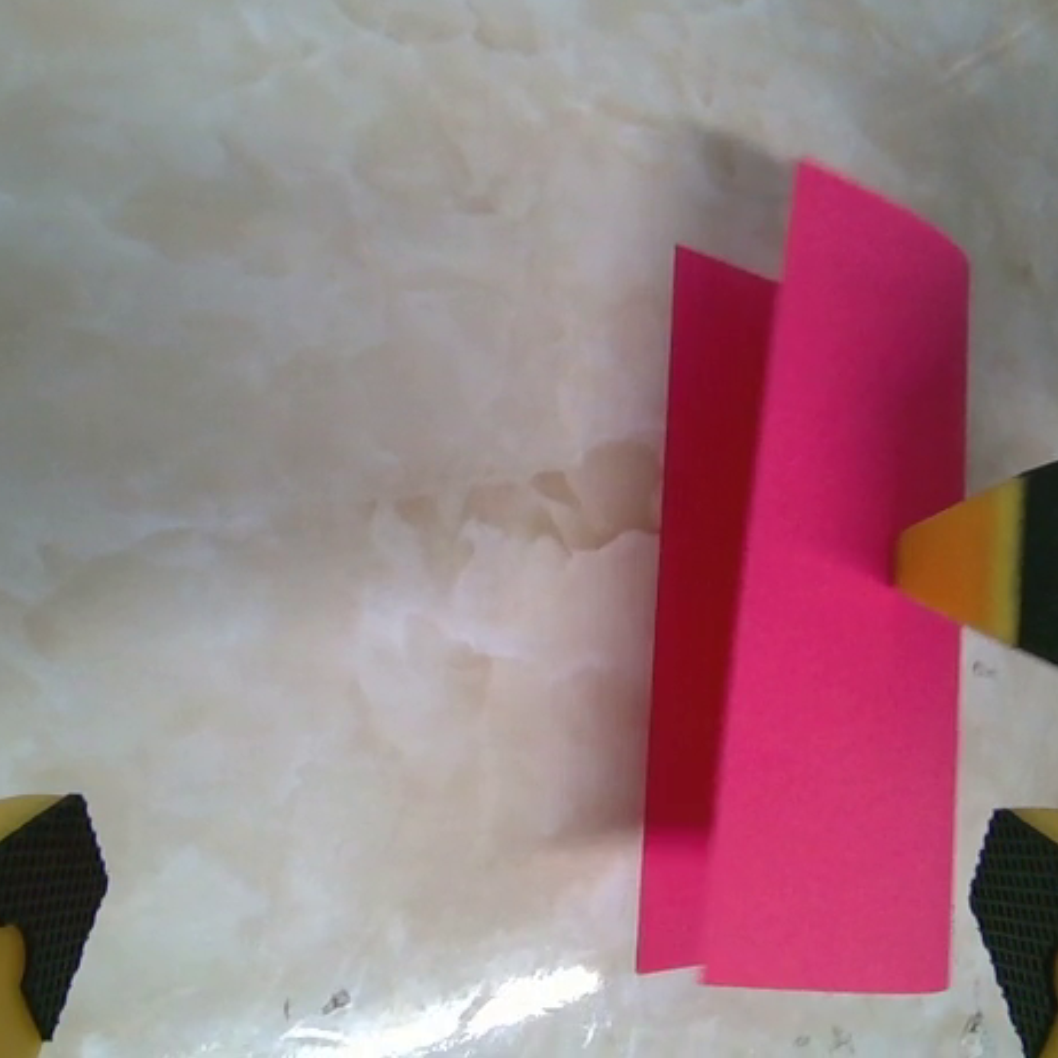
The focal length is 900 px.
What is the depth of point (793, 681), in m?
0.204
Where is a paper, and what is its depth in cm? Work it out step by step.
Pixel: (802, 761)
Edges: (792, 988), (831, 174)
Size in pixels = √((831 − 792)² + (988 − 174)²) = 815 px
Real size ≈ 19.8 cm
Depth = focal length × real size ÷ size in pixels = 900 × 19.8 ÷ 815 = 21.9 cm
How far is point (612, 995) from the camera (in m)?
0.214
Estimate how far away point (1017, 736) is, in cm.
30.8
